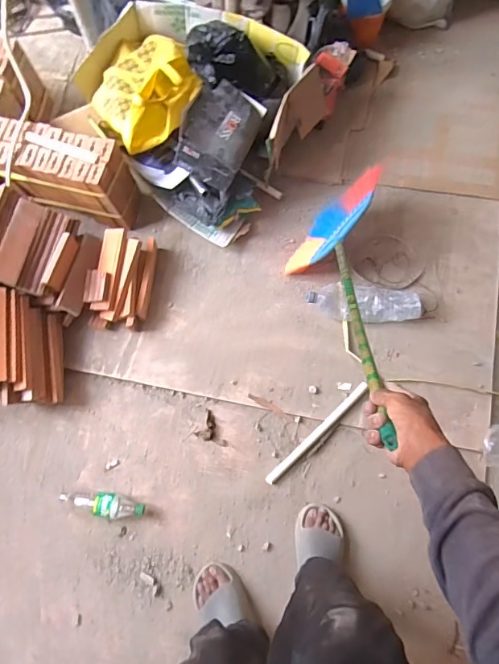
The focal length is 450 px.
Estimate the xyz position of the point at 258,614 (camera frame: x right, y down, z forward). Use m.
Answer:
(0.022, 0.660, 1.051)

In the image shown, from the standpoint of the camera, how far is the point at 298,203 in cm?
133.6

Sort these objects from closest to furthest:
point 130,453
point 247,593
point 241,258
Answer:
1. point 247,593
2. point 130,453
3. point 241,258

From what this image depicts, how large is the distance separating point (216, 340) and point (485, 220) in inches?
33.21

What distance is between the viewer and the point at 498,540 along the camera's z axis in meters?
0.380

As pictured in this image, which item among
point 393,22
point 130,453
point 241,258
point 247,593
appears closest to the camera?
point 247,593

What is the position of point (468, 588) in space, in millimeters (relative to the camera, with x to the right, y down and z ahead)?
(179, 210, 368)

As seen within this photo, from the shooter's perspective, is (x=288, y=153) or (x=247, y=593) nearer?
(x=247, y=593)

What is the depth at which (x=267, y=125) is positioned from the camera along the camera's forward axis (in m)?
1.204

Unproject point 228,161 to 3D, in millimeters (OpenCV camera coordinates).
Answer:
(-52, -434, 1148)

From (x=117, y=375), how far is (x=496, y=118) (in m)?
1.356

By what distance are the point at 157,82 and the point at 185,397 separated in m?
0.831

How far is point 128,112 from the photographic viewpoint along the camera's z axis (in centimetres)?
117.9

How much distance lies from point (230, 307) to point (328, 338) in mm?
286

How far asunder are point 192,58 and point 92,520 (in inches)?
47.35

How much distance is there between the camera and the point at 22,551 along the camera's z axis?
3.691 ft

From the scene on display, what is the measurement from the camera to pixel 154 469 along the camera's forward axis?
3.845 ft

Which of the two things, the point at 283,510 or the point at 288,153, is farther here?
the point at 288,153

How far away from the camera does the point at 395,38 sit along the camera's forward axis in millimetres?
1444

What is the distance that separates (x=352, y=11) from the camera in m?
1.313

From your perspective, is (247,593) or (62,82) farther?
(62,82)

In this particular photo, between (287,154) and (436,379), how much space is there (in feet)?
2.536

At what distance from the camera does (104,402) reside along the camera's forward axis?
3.985ft
